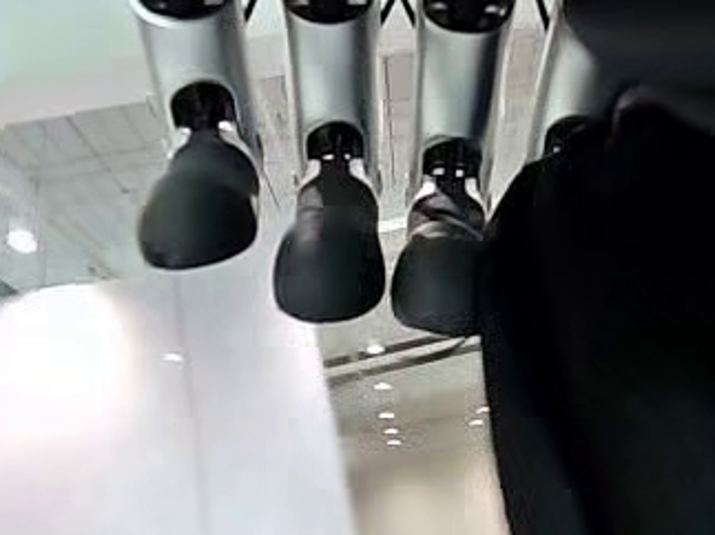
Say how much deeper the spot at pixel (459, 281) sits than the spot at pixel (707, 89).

3.6 centimeters

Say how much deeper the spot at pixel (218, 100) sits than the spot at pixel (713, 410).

5.1 centimeters

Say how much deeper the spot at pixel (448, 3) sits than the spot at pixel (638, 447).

2.8 centimeters

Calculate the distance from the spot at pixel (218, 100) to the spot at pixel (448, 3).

4.4 centimeters

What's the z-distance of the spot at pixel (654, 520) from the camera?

7.5 centimeters

